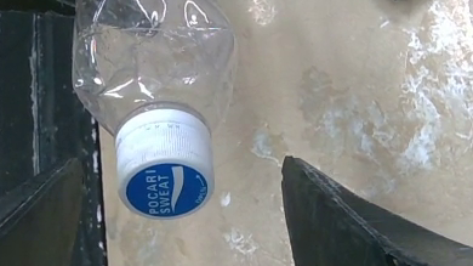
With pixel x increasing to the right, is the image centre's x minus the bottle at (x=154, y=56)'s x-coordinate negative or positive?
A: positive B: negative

A

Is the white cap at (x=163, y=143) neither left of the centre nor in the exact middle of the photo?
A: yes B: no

B

